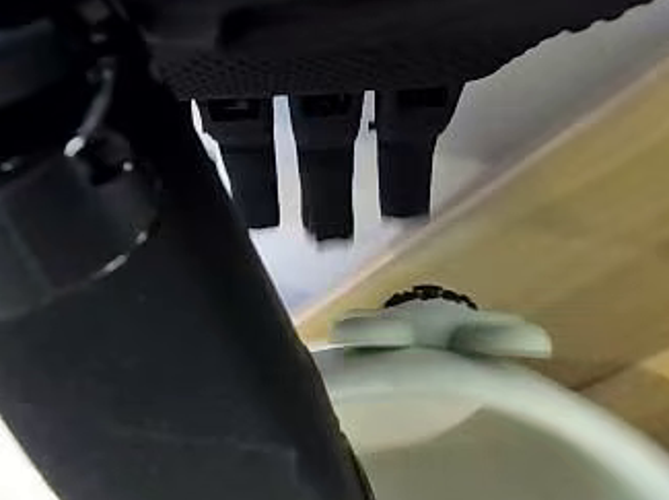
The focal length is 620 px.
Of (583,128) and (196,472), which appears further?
(583,128)

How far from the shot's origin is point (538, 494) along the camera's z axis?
0.544 ft

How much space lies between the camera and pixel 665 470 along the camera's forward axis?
16.6 centimetres

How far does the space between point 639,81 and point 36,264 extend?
0.176m

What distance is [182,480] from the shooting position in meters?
0.070

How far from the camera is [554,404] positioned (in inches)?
6.15

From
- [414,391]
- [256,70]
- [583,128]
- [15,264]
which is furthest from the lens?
[583,128]

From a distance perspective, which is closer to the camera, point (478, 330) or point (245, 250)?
point (245, 250)

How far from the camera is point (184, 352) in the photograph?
63 mm

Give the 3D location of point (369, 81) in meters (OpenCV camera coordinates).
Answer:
(0.004, -0.021, 0.080)

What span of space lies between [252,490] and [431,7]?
58 millimetres

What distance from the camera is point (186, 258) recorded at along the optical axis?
0.061m

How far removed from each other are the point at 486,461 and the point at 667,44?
0.119m

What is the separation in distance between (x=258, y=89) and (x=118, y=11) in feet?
0.085

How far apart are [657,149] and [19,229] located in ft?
0.586

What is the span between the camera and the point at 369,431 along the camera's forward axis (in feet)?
0.491

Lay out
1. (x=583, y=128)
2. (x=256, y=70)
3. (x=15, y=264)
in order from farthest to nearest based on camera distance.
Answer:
(x=583, y=128), (x=256, y=70), (x=15, y=264)

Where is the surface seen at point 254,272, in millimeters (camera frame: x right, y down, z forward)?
(-9, 3, 71)

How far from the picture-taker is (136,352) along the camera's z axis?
6.1 centimetres

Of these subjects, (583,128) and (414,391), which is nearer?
(414,391)

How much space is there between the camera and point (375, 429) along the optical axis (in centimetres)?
15.0

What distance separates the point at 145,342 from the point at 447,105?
7.4 cm

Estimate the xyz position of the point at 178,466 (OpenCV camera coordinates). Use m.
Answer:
(-0.018, 0.024, 0.069)
